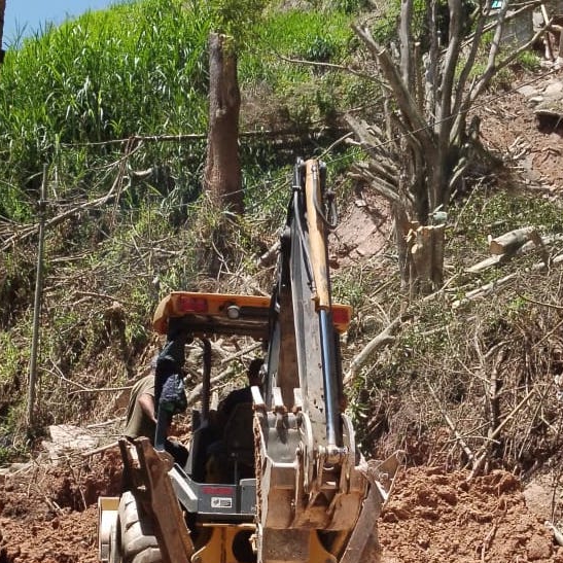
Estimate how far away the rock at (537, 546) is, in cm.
960.2
